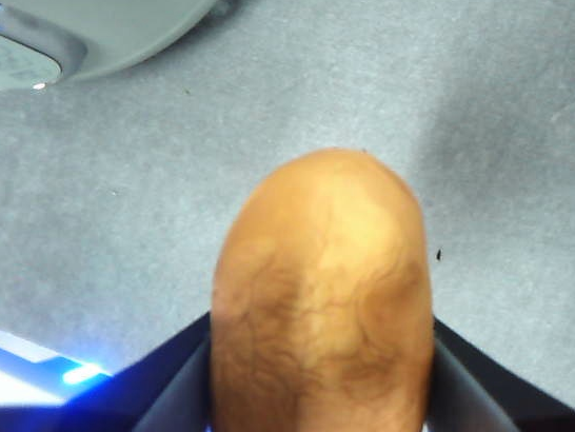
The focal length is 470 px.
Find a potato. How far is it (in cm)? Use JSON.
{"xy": [322, 335], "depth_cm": 8.9}
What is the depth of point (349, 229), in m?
0.092
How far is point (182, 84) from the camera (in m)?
0.272
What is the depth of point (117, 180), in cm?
28.2
